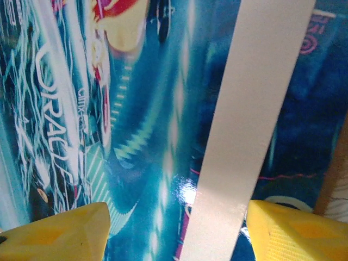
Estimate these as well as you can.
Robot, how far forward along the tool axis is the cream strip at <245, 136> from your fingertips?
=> About 0.8 cm
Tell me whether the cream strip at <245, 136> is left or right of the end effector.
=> Right
